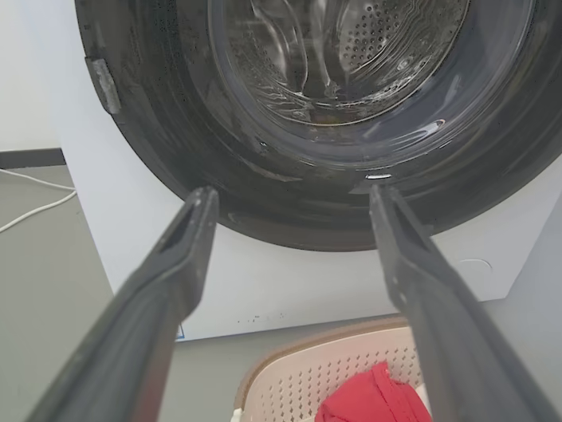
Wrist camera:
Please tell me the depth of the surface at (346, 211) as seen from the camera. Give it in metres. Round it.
0.46 metres
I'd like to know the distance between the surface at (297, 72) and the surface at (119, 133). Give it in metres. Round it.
0.20 metres
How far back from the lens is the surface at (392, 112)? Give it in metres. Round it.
0.46 metres
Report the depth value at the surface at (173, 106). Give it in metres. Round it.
0.36 metres
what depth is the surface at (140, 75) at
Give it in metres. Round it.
0.33 metres
